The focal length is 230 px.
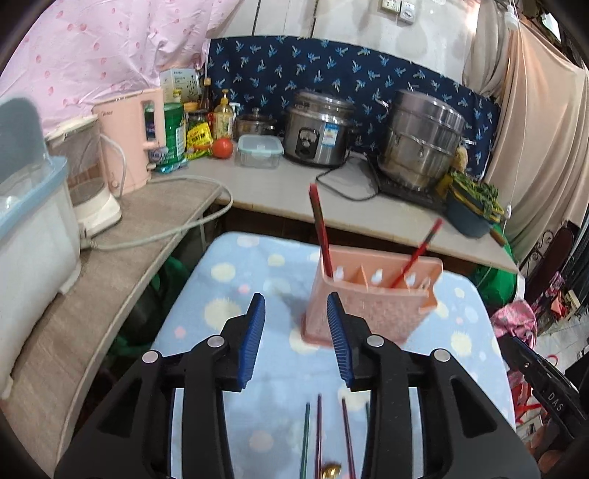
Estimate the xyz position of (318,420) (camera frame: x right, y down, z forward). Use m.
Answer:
(0.030, 0.236, 0.224)

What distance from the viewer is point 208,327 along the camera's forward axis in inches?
12.33

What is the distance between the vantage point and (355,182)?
744 mm

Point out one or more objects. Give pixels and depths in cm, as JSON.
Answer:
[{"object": "pink utensil holder", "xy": [371, 298], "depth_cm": 24.2}]

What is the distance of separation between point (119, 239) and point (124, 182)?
0.188 m

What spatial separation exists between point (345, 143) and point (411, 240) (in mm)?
428

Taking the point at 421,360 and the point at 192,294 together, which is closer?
the point at 421,360

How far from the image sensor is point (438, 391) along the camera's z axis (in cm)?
4.7

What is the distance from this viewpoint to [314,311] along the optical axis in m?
0.280

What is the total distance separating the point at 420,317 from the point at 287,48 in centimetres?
105.2

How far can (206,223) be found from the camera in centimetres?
60.7

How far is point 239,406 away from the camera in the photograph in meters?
0.226

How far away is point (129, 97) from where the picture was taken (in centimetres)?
32.2

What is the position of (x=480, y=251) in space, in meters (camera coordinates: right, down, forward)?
(0.617, 0.041, 0.567)

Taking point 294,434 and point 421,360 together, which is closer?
point 421,360

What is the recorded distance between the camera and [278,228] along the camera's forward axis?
0.604 metres

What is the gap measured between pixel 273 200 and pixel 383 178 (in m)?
0.404

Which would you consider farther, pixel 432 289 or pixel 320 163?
pixel 320 163
